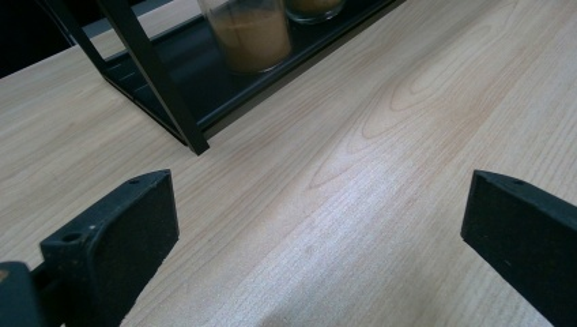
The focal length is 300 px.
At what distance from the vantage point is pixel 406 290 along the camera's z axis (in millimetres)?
97

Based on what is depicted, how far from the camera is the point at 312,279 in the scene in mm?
106

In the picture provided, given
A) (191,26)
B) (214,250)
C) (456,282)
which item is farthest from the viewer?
(191,26)

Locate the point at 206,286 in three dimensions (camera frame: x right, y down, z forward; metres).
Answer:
(-0.031, 0.047, 0.112)

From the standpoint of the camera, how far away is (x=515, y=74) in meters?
0.165

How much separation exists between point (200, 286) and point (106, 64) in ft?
0.776

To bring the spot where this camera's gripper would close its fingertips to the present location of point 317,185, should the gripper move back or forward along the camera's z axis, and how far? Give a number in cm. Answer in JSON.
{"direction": "forward", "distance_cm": 2.3}

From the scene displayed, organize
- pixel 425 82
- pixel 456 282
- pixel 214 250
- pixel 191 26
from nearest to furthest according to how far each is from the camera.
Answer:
pixel 456 282 → pixel 214 250 → pixel 425 82 → pixel 191 26

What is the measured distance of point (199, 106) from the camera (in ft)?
0.613

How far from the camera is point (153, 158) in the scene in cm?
17.7

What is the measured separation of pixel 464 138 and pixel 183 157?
149 mm

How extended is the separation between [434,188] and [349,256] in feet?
0.155

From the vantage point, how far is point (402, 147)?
0.468ft

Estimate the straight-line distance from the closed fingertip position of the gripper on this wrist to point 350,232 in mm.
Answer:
24

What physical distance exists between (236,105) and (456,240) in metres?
0.136

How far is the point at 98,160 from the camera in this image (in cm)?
18.7

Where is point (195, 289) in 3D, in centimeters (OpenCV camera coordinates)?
(-3.5, 4.8, 11.2)

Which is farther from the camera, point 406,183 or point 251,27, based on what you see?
point 251,27

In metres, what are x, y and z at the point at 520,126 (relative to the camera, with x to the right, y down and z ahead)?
(0.108, -0.018, 0.137)

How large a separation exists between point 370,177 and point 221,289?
7.8 cm

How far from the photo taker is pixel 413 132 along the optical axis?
149 millimetres

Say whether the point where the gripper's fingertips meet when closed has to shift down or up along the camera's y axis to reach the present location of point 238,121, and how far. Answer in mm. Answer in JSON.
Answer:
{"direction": "up", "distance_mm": 34}

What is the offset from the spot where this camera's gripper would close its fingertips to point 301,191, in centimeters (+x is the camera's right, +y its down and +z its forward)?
(-0.3, 0.5, 2.3)

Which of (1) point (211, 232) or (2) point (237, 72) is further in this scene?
(2) point (237, 72)

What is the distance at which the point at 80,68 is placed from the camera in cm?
31.3

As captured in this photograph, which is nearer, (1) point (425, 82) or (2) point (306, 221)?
(2) point (306, 221)

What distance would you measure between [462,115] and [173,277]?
15.5cm
